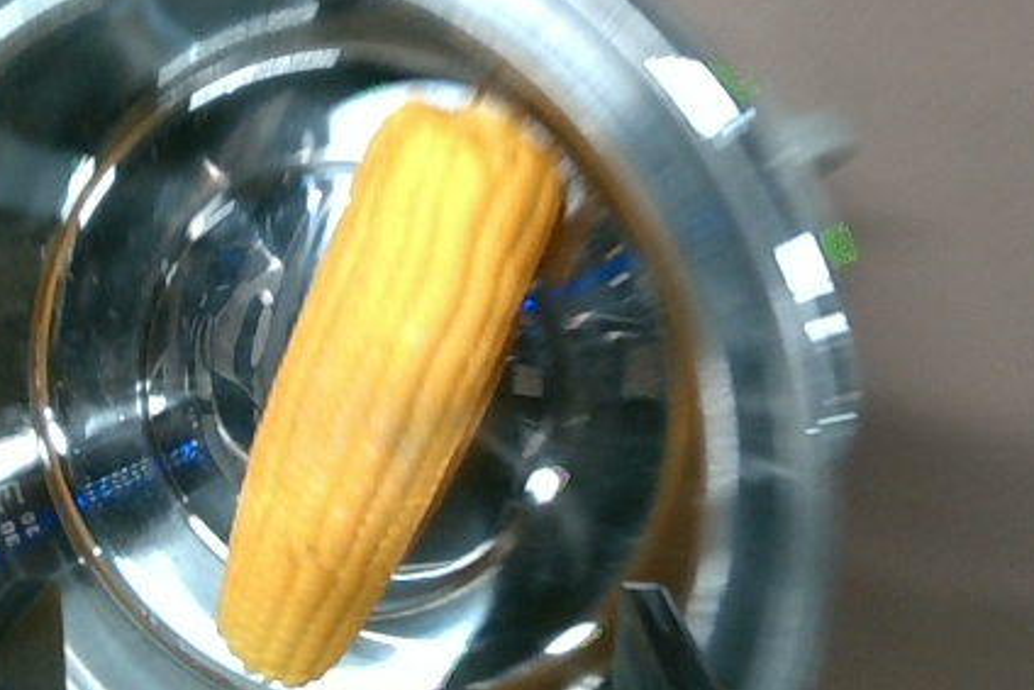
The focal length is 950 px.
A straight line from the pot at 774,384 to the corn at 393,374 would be 7.7 centimetres long.
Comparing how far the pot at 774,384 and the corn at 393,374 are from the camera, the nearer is the pot.
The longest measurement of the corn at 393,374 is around 14.9 centimetres.
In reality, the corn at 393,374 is 4.6 centimetres wide.
